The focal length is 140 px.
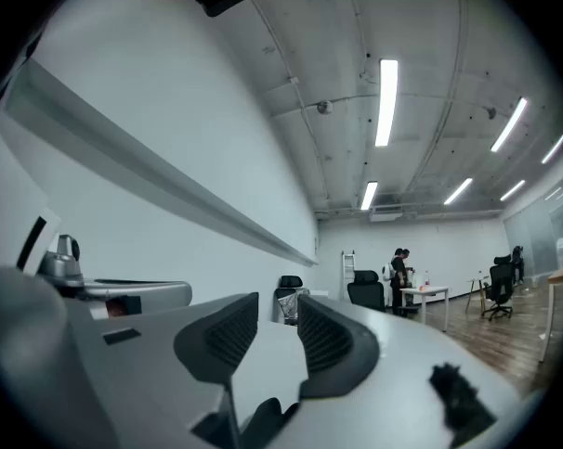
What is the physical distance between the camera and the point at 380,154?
2395mm

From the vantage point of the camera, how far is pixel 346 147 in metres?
2.371

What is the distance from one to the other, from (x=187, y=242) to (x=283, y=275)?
5.220 feet

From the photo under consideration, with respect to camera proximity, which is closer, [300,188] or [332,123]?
[332,123]

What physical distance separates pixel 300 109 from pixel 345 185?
7.752 ft

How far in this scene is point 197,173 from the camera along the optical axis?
0.646 metres

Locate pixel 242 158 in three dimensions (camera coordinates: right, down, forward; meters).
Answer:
(-0.309, -0.537, 1.049)

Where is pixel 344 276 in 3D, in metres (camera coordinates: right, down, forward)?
(2.082, 1.738, 4.288)

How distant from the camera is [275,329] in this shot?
2.283 feet

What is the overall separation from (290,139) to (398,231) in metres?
4.583

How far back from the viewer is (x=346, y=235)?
4705mm

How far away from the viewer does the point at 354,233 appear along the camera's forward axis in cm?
462.1

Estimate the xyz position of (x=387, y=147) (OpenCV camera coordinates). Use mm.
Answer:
(2096, -1527, 2183)

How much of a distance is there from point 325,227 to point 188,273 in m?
4.904

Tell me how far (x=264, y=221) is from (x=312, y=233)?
2.721m

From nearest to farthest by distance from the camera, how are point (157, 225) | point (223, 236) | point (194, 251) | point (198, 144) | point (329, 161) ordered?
point (157, 225) < point (198, 144) < point (194, 251) < point (223, 236) < point (329, 161)

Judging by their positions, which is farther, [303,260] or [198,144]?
[303,260]

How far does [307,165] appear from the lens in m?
2.703

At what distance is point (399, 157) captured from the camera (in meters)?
2.340

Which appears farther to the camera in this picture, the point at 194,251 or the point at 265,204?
the point at 265,204

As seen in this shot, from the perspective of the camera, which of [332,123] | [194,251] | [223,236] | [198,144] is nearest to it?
[198,144]

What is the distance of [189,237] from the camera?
28.93 inches

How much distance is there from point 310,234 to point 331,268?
6.180 feet
